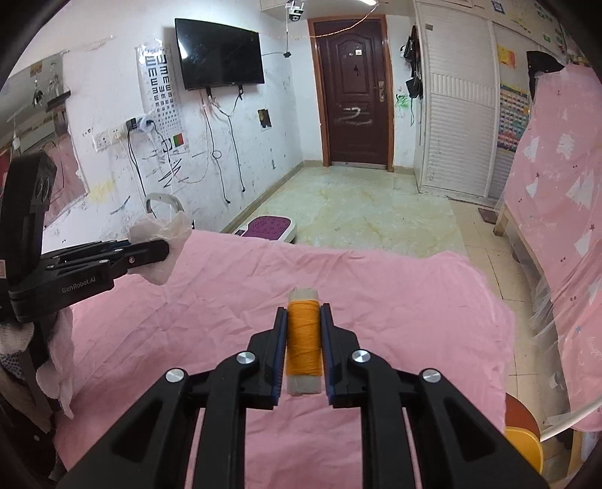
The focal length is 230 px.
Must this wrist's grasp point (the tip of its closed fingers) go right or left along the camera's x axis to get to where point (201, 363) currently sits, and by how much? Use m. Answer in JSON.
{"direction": "left", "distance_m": 0.088}

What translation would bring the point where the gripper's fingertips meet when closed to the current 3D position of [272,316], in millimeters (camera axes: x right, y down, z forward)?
(-28, 19, 77)

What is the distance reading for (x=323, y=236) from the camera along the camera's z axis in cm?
164.4

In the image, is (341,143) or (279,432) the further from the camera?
(341,143)

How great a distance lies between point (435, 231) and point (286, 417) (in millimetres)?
1775

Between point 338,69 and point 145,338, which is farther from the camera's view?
point 338,69

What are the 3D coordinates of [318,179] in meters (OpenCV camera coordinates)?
(0.186, -0.868, 2.514)

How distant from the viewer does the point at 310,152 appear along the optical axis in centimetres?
283.2

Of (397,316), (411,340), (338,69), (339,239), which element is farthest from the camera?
(338,69)

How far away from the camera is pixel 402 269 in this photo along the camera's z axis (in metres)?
0.229

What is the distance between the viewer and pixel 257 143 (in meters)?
1.891

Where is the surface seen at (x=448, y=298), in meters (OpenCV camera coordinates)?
(0.142, 0.041, 0.189)

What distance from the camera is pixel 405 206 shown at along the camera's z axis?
1.875 meters

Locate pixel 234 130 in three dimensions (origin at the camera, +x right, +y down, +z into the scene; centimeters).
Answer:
(-52.9, -98.2, 155.4)

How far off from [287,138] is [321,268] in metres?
2.570

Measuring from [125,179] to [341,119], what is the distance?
2.471 meters

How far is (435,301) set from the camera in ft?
0.619

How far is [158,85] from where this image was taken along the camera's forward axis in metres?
0.825

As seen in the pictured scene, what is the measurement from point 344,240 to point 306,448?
59.78 inches

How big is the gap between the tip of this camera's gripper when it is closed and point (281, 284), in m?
0.108

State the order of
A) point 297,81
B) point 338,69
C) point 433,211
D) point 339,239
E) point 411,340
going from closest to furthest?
point 411,340 < point 339,239 < point 433,211 < point 338,69 < point 297,81

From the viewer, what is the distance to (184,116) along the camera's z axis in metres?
1.086

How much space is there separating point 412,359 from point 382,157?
113.85 inches

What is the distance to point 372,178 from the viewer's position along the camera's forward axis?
96.14 inches

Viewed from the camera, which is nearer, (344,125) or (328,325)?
(328,325)

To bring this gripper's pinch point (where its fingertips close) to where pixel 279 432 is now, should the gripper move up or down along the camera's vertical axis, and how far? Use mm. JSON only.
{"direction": "down", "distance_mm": 82}

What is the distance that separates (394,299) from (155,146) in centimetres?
133.6
